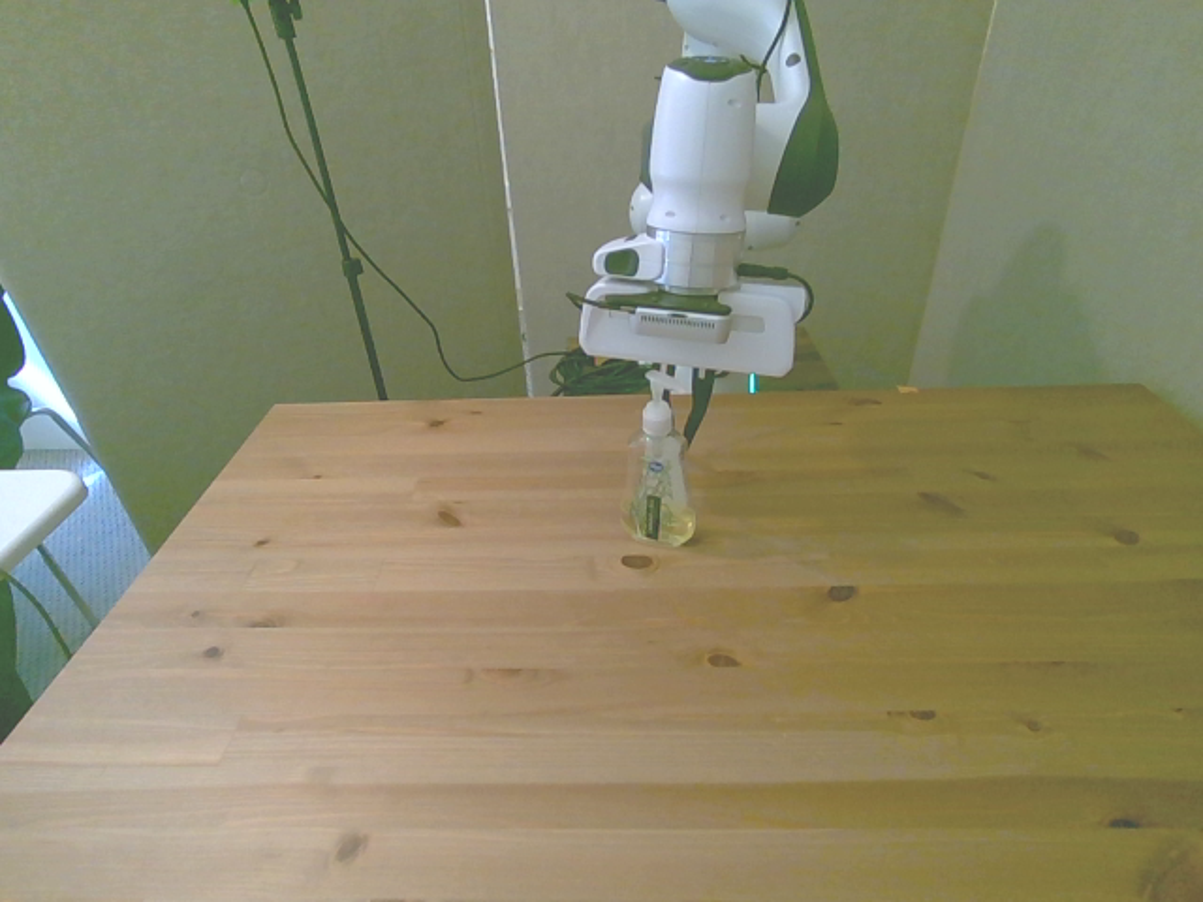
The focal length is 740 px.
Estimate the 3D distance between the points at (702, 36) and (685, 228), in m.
0.311
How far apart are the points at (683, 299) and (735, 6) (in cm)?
32.5
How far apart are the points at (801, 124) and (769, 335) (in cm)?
18.7
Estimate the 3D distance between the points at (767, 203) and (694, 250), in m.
0.121
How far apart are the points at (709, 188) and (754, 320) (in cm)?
12.2
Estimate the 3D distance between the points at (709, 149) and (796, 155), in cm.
11.4
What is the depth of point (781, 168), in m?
0.656
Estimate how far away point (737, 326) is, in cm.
65.8
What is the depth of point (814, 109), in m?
0.660
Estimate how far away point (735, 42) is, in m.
0.765
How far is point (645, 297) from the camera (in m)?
0.663
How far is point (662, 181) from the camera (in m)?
0.608
